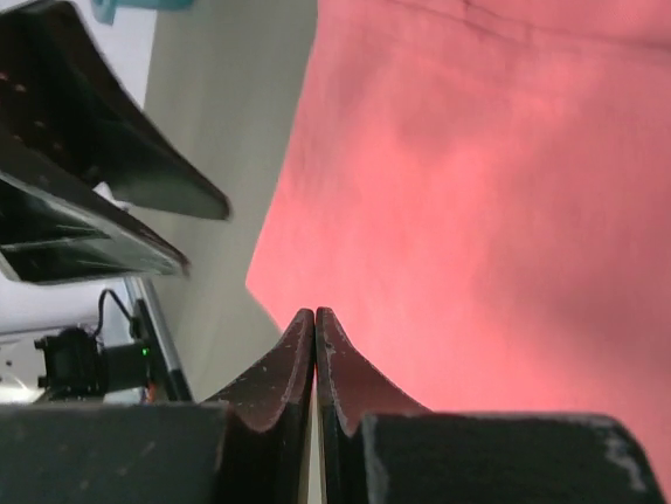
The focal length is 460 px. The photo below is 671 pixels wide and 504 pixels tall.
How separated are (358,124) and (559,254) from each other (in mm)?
127

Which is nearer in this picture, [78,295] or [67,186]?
[67,186]

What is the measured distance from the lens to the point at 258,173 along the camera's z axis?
362mm

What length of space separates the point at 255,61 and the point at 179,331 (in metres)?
0.338

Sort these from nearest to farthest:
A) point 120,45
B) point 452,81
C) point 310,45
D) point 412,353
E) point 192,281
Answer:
point 452,81, point 412,353, point 310,45, point 192,281, point 120,45

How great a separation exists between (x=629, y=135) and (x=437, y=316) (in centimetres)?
10.0

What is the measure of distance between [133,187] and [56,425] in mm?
233

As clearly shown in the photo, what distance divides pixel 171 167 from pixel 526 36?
166mm

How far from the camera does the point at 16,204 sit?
0.635ft

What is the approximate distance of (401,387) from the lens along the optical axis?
0.220 meters

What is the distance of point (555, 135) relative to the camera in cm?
15.9

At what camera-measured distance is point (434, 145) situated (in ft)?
0.662

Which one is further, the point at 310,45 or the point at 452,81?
the point at 310,45

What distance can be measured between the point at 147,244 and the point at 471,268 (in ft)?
0.446

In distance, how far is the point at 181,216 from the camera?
20.38 inches

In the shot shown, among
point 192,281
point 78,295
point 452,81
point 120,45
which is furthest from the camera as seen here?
point 78,295

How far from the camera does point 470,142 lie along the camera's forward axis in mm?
186

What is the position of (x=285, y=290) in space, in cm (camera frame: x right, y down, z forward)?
(-3.3, 2.6, 30.7)

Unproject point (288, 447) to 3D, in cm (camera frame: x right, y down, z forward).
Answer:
(-0.4, 1.8, 4.3)

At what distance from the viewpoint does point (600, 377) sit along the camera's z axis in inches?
5.93

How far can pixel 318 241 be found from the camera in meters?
0.274

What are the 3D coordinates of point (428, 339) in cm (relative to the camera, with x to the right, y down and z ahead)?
(4.2, 3.9, 20.7)

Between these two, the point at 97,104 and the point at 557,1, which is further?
the point at 97,104
